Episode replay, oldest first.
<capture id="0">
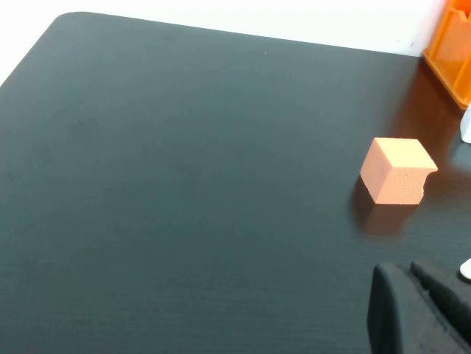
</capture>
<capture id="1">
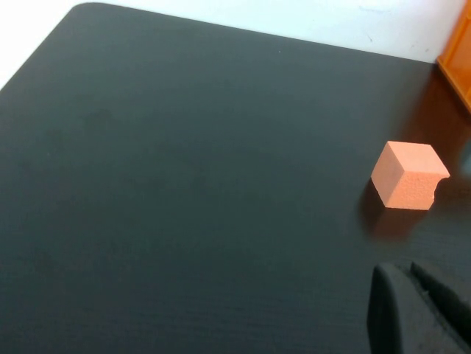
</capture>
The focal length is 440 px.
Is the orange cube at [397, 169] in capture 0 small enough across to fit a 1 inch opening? no
